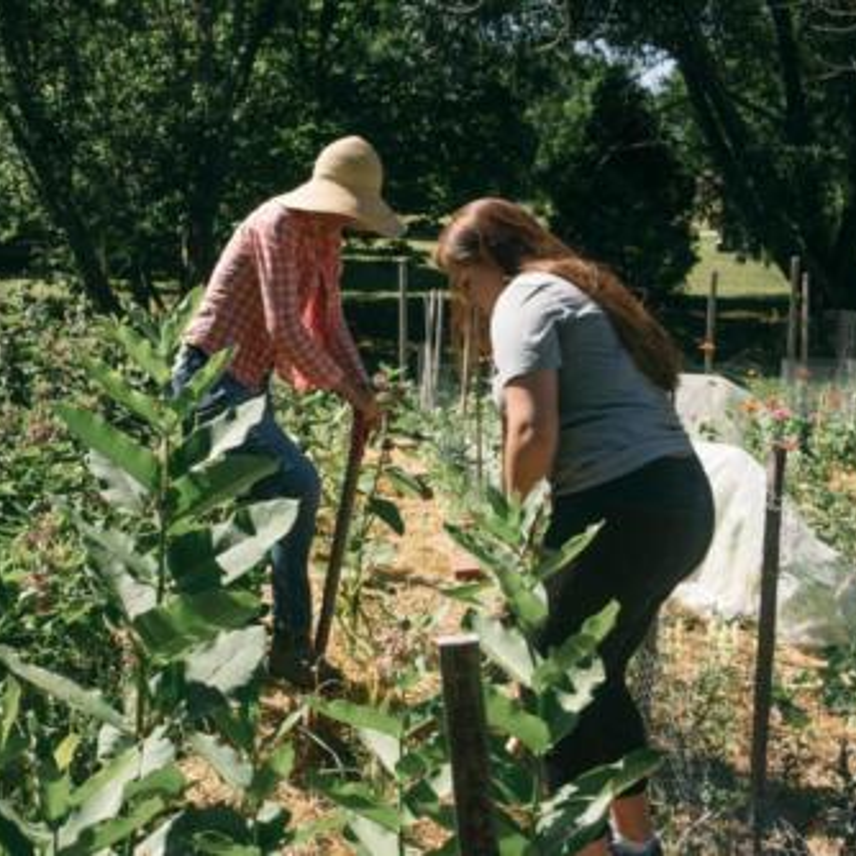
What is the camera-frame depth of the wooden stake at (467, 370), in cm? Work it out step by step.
Edges: (469, 314), (465, 411)
True size across the view ≈ 22.9 cm
Apparent size = √((469 − 465)² + (411 − 314)²) = 97 px
Focal length ≈ 1490 px
Distance from the camera = focal length × true size / apparent size = 1490 × 22.9 / 97 = 351.8 cm
